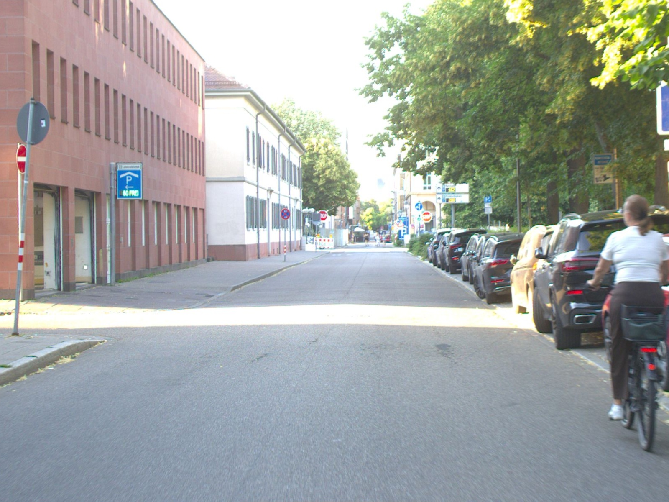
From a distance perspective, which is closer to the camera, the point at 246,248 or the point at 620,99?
the point at 620,99

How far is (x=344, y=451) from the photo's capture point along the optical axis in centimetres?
1008

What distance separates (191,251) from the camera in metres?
56.4

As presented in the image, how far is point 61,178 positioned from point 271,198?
47.7 m

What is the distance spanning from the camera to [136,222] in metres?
42.1

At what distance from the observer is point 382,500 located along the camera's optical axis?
8.33 meters

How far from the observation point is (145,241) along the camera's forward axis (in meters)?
44.8

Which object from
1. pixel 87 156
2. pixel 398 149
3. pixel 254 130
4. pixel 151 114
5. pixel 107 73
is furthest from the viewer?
pixel 254 130

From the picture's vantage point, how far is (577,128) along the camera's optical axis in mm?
35605

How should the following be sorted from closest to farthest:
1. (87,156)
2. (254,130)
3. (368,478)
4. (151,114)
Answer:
(368,478), (87,156), (151,114), (254,130)

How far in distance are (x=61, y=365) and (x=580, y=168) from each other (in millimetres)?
33732

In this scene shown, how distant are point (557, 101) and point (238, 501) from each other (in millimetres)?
28092

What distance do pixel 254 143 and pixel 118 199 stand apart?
30.1 meters

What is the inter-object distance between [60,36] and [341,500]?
82.8 feet

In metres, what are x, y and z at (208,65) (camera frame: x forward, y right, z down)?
(62.01, -5.44, -7.99)

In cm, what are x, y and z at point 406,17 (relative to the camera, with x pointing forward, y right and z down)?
(4880, 246, -790)

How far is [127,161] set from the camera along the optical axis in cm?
3891

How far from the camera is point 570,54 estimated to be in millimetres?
34788

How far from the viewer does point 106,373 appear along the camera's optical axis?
16.3 m

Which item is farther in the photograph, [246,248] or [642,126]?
[246,248]

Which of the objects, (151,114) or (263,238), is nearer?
(151,114)

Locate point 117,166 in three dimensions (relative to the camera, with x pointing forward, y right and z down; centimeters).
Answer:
(3908, -592, -229)

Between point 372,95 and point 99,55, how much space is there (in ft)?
47.4
